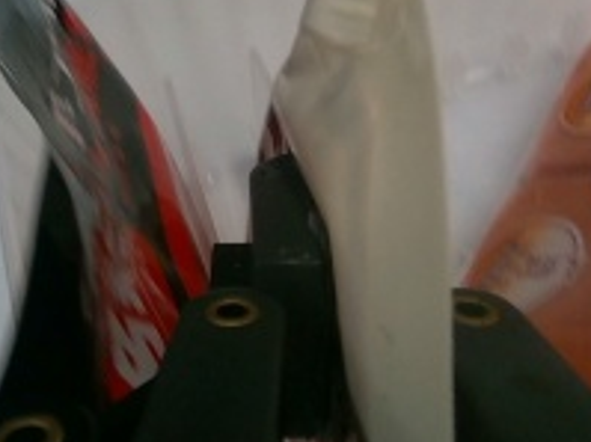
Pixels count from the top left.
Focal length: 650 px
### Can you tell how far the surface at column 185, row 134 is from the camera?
approximately 211 millimetres

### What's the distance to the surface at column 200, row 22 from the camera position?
approximately 175 millimetres

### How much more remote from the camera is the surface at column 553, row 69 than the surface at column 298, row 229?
approximately 163 millimetres

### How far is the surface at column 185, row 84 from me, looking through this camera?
approximately 191 millimetres

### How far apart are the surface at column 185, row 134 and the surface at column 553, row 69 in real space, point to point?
approximately 143 millimetres

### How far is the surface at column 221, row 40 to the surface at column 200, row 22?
approximately 10 millimetres

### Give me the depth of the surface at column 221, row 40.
approximately 183 millimetres

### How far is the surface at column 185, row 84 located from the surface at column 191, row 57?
approximately 10 millimetres

